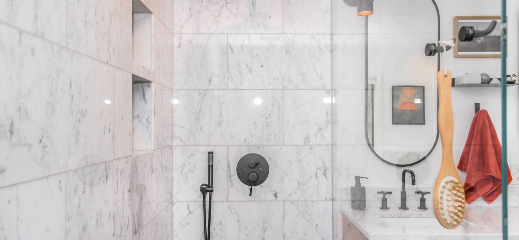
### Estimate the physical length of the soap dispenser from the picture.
0.15 m

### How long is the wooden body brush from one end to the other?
0.44 m

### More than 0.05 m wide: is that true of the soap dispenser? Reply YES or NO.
YES

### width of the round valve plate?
0.18 m

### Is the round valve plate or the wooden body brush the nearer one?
the wooden body brush

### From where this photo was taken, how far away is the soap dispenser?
1.98 m

